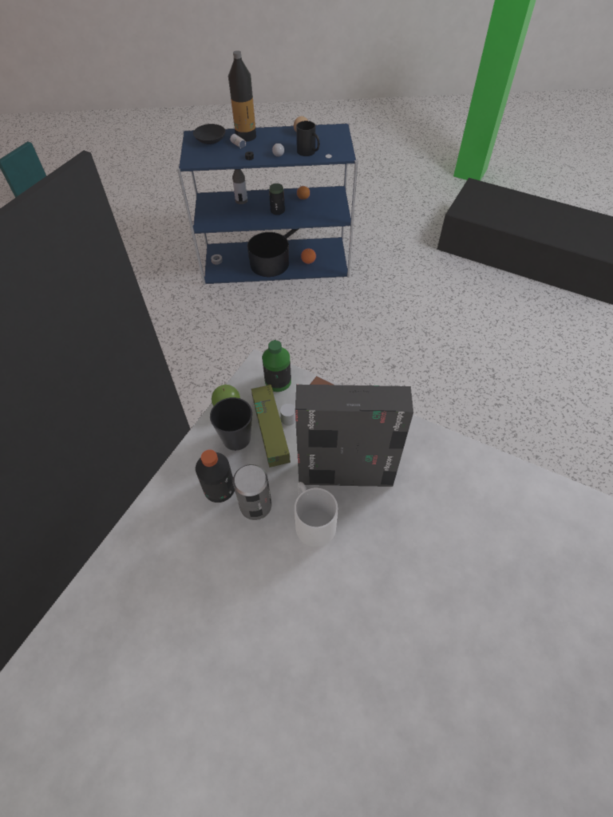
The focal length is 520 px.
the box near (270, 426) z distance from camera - 1.140 m
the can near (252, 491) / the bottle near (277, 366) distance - 0.324 m
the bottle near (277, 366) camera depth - 1.168 m
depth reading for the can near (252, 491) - 0.962 m
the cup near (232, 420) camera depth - 1.165 m
